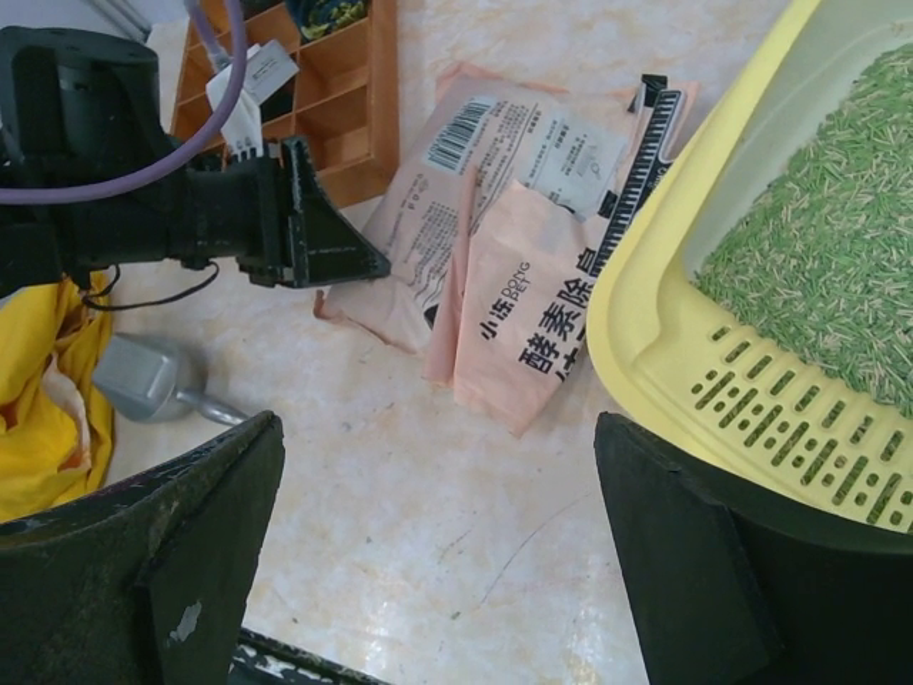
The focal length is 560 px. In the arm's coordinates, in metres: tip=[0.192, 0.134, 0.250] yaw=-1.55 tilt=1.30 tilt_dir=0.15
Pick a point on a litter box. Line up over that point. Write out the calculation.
Litter box: pixel (695, 377)
Spot straight below the gripper: (600, 516)
Gap right in the image ≈ 0.066 m
Gap up in the image ≈ 0.053 m
Image right, in the arm's axes = (cos(yaw), sin(yaw)) = (cos(-1.55), sin(-1.55)) = (0.021, -1.000)
Image up, in the arm's axes = (-sin(yaw), cos(yaw)) = (1.000, 0.021)
Move = gap right × image right + gap up × image up = 0.066 × (0.021, -1.000) + 0.053 × (1.000, 0.021) = (0.054, -0.065) m
New position = tip + move = (0.192, 0.134) + (0.054, -0.065) = (0.246, 0.069) m
Distance to move = √(0.054² + (-0.065)²) = 0.085 m
Lined up already (within 0.02 m)? 0.085 ≥ 0.02, so no
